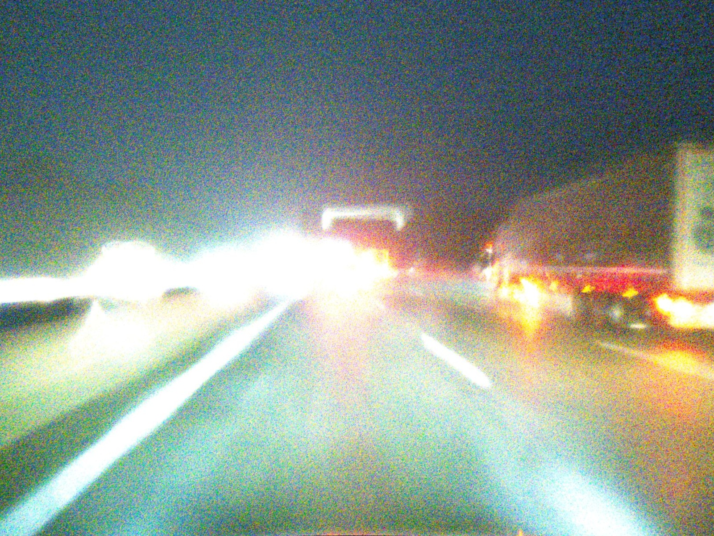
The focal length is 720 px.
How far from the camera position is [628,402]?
26.6 feet

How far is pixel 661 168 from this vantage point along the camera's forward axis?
45.3 ft

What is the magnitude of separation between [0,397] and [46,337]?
1.22 metres

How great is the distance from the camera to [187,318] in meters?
14.5

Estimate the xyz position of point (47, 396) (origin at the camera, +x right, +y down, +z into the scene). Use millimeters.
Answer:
(-3004, 1193, 6970)

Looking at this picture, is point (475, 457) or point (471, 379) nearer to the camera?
point (475, 457)

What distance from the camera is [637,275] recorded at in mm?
16423

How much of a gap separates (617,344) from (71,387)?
10.9 m

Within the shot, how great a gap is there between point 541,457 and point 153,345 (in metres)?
7.24

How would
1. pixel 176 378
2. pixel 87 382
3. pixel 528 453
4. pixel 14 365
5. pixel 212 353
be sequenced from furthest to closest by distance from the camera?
pixel 212 353, pixel 176 378, pixel 87 382, pixel 14 365, pixel 528 453

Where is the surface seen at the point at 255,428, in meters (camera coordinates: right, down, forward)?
(-0.93, 1.41, 6.63)

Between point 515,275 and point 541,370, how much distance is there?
56.7ft

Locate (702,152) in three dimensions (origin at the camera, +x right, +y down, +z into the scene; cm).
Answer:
(651, -208, 1364)

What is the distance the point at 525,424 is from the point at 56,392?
465cm

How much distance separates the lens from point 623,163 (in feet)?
57.3

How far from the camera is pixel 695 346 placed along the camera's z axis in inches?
542

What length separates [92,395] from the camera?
26.0ft

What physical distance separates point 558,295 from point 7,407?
18309mm

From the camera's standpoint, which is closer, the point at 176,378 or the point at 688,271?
the point at 176,378

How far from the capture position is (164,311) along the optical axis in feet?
41.5

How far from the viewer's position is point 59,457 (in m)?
5.57

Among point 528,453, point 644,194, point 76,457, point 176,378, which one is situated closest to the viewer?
point 76,457

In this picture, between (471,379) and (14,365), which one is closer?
(14,365)
